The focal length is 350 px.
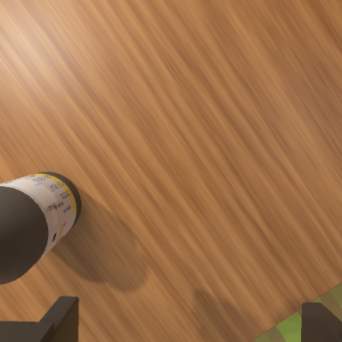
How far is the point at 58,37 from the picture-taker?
251 millimetres

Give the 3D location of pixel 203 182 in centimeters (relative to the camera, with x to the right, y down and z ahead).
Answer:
(2.4, 0.8, 26.3)

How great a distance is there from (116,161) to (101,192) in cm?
2.6

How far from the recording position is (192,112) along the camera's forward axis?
0.845 ft

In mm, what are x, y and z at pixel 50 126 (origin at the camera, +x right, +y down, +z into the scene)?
(-89, -32, 258)

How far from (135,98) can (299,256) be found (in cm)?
17.2

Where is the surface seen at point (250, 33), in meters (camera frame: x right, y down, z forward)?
(0.057, -0.098, 0.252)

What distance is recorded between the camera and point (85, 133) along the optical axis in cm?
25.9

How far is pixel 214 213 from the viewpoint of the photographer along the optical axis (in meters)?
0.266

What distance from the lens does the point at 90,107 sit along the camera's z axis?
0.257 meters

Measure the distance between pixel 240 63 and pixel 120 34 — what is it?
8.8 centimetres

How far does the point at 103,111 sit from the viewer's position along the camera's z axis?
25.7cm

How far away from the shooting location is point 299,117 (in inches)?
10.18

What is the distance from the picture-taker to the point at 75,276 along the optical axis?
270 mm

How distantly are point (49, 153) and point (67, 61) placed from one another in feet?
0.223

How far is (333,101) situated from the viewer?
258 mm
